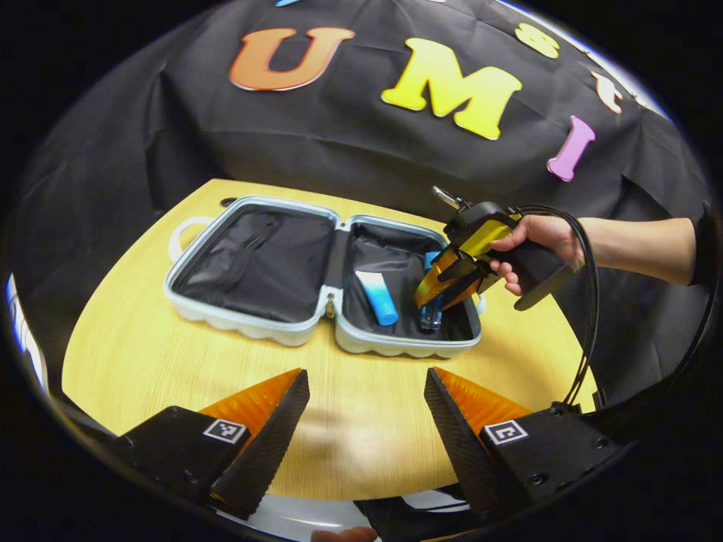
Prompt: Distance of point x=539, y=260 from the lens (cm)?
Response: 20.7 centimeters

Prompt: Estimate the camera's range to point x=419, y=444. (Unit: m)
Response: 0.216 meters

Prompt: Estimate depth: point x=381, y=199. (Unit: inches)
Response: 26.2 inches

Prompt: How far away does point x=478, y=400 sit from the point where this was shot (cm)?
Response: 9.1 centimeters

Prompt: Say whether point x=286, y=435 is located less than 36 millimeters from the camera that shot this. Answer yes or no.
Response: No

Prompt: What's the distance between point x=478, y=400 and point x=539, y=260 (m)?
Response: 0.198 meters

